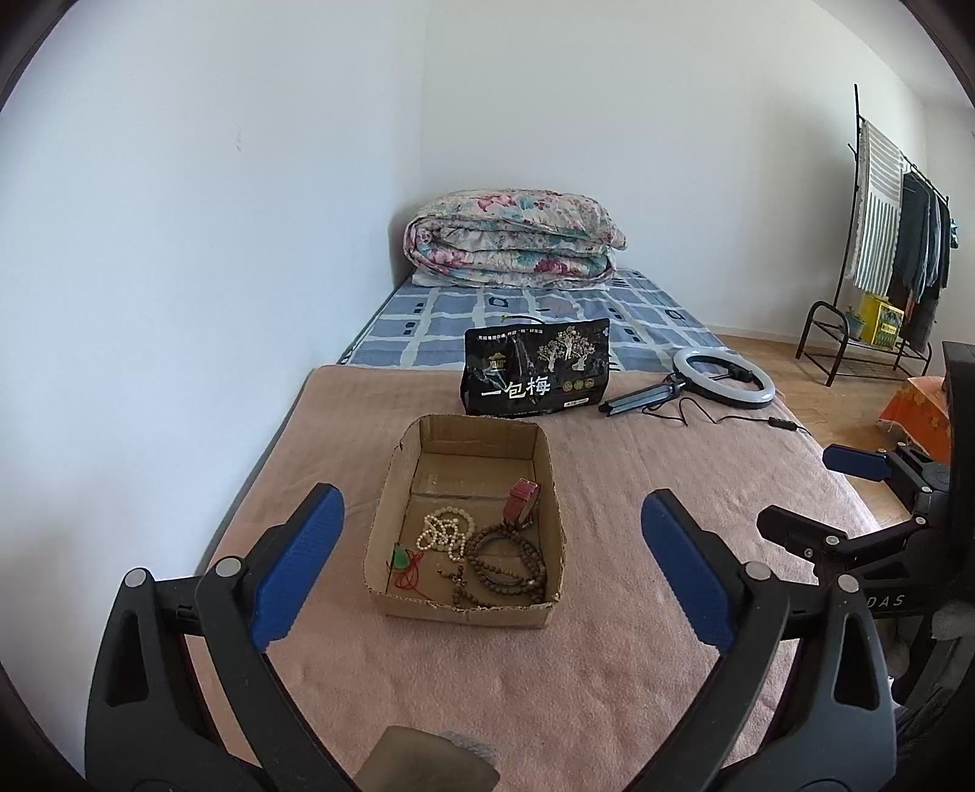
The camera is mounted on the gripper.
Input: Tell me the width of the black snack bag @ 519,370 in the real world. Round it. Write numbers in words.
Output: Six inches
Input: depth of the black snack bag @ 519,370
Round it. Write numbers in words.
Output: Twenty-two inches
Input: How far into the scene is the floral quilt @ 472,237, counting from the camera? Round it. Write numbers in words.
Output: Forty-five inches
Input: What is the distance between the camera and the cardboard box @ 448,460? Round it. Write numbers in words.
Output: Nineteen inches
